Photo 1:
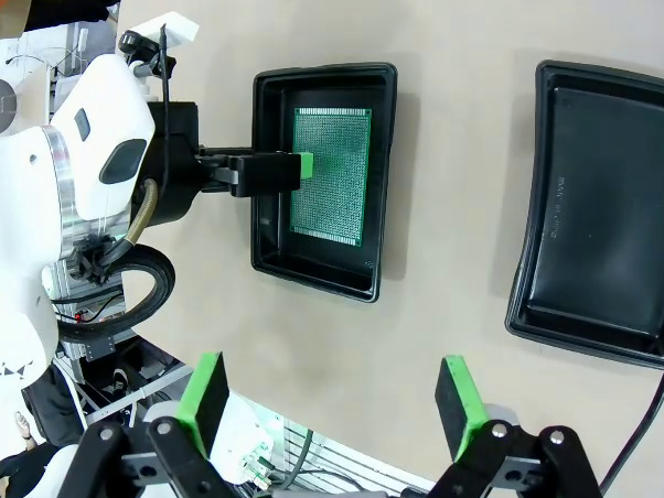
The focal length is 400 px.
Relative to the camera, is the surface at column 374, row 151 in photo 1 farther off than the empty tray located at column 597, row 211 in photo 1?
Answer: yes
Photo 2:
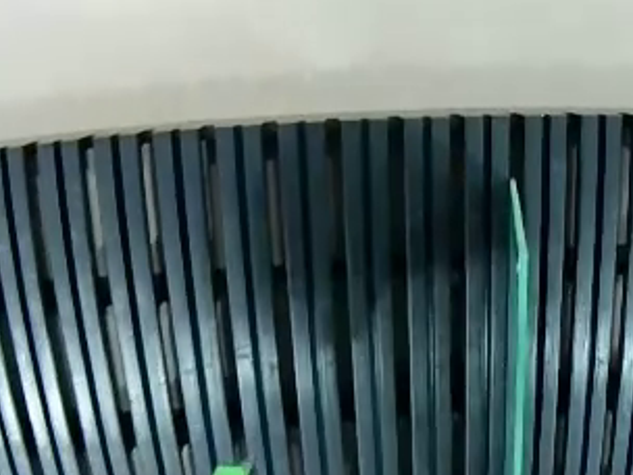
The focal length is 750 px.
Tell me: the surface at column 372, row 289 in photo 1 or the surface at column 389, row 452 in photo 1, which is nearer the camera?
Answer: surface at column 372, row 289 in photo 1
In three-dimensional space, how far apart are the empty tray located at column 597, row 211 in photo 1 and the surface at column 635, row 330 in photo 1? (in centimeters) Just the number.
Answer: 9.7
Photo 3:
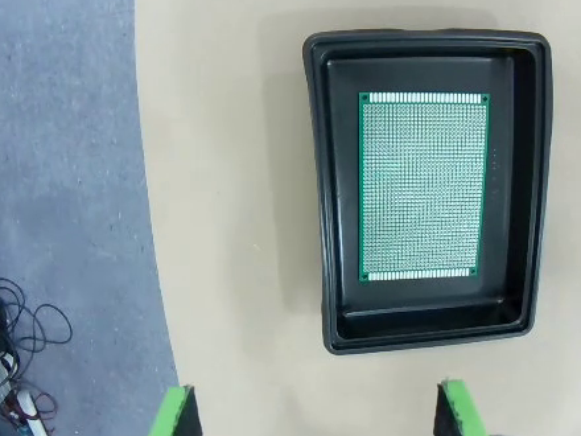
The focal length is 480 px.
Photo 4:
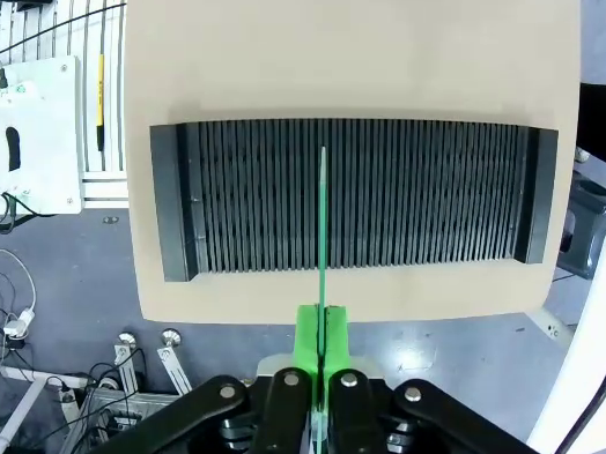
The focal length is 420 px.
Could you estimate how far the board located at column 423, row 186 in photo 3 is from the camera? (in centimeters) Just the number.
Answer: 28.3
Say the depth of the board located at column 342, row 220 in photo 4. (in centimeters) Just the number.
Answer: 48.0
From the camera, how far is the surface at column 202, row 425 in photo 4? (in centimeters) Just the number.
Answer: 9.3
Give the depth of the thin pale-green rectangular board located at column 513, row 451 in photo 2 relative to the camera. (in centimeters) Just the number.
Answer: 20.2
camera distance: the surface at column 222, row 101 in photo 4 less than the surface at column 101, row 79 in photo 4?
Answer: yes
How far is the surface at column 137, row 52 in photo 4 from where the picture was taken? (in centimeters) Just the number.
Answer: 42.3
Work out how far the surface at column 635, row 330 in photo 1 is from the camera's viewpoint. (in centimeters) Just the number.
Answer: 23.0
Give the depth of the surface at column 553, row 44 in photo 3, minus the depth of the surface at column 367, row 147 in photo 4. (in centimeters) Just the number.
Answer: -20.3
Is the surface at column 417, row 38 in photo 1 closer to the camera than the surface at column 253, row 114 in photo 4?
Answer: yes
